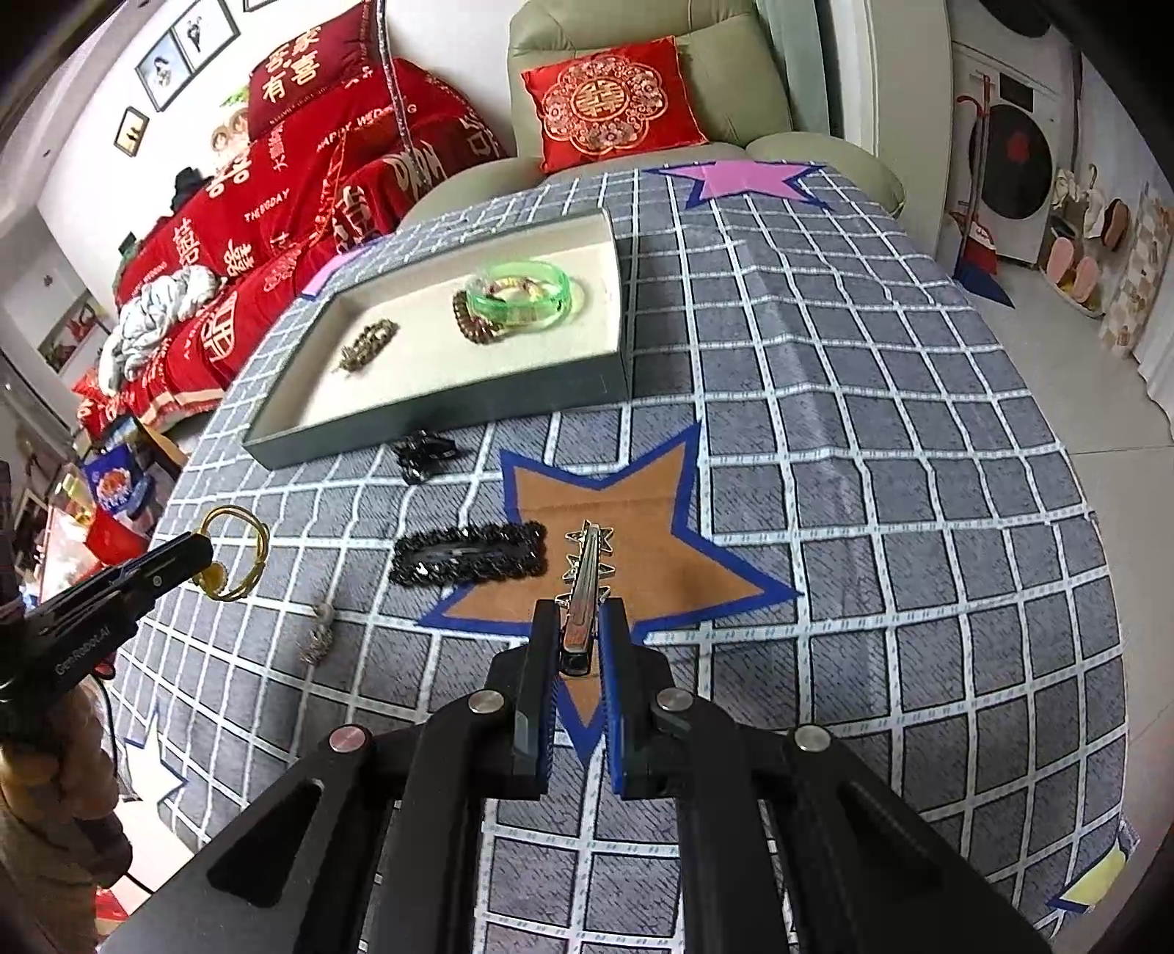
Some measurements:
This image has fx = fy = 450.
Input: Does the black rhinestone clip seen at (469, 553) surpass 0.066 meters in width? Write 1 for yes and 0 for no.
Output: 0
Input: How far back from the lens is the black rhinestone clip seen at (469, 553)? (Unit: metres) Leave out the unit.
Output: 0.210
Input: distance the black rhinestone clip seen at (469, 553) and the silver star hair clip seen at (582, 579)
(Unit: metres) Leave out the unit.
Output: 0.090
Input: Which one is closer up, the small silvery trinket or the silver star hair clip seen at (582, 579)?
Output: silver star hair clip
